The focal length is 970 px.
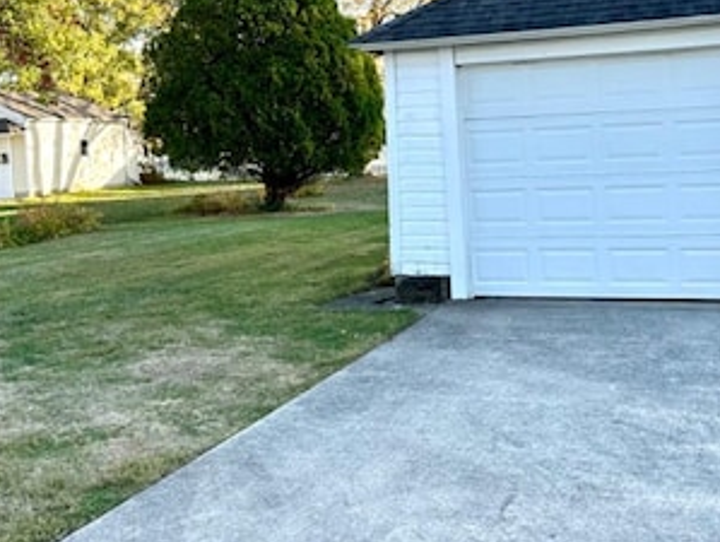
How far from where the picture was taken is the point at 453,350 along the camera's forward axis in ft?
22.1

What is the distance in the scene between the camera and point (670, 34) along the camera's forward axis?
25.4ft

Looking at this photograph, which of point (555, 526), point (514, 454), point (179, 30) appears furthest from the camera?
point (179, 30)

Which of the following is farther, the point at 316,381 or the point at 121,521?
the point at 316,381

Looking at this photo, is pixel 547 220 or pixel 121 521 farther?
pixel 547 220

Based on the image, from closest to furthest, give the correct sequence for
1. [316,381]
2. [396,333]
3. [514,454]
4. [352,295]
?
[514,454] < [316,381] < [396,333] < [352,295]

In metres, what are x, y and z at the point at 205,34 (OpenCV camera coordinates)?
(-3.27, -5.00, 20.02)

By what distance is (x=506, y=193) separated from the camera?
8.47m

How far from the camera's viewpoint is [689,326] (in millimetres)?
7194

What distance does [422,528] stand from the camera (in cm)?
375

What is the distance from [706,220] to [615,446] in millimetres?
3906

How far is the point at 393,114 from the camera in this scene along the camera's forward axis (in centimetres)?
862

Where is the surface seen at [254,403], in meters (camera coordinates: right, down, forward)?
(-0.60, 0.73, 5.53)

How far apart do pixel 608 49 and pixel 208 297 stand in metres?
4.35

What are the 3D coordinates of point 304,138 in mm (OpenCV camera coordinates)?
(-1160, -2775, 20008)

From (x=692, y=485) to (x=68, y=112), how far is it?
34.8 metres

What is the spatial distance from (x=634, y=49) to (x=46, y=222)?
1248 centimetres

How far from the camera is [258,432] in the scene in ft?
16.3

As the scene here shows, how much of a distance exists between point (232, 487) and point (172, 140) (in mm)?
17097

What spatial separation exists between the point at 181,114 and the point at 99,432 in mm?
15844

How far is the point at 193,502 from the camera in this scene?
405 centimetres

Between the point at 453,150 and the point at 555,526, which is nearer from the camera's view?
the point at 555,526

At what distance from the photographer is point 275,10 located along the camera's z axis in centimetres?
1988
